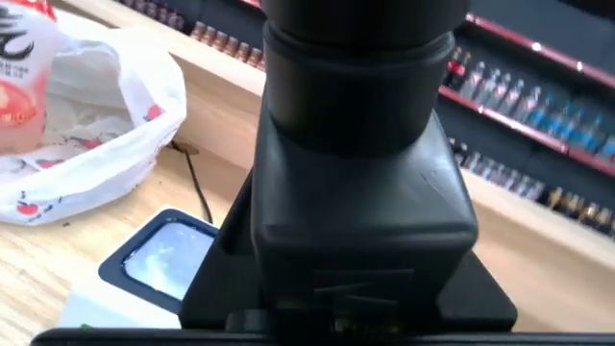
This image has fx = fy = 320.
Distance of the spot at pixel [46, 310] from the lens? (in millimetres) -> ~231 mm
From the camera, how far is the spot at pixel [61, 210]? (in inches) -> ~11.6 in
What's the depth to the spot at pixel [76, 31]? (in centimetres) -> ~38.8 cm
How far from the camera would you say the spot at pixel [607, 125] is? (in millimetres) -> ~1694 mm
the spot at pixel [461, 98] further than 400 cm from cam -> no
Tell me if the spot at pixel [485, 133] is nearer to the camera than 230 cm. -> yes
